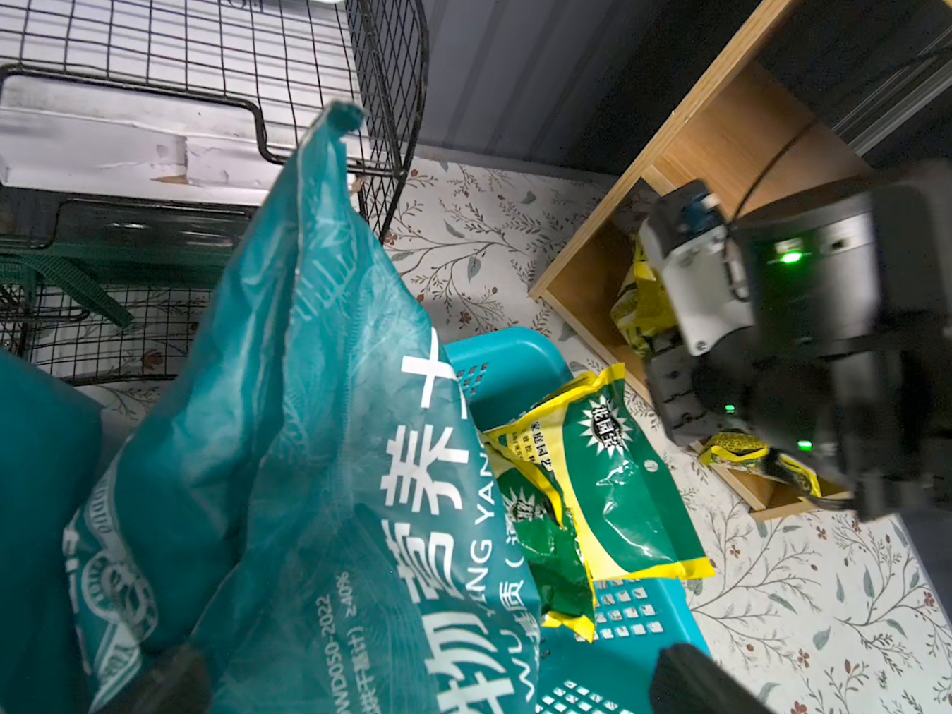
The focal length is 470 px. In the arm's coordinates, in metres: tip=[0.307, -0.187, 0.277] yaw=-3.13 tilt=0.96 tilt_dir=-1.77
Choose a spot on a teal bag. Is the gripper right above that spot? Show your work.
Teal bag: at (389, 655)
Where the gripper would land: (384, 663)
Offset right in the picture ≈ 0.002 m
Offset up in the picture ≈ 0.002 m
Picture right, in the arm's axes = (cos(yaw), sin(yaw)) = (cos(-3.13), sin(-3.13)) = (-1.000, -0.012)
Picture up, in the arm's axes = (-sin(yaw), cos(yaw)) = (0.012, -1.000)
Move = offset right * picture right + offset up * picture up = 0.002 * (-1.000, -0.012) + 0.002 * (0.012, -1.000) = (-0.002, -0.002) m
Target = tip + move = (0.307, -0.187) + (-0.002, -0.002) = (0.305, -0.189) m
Length of the move = sqrt((-0.002)^2 + (-0.002)^2) = 0.003 m
Lined up (within 0.02 m)? 0.003 < 0.02, so yes
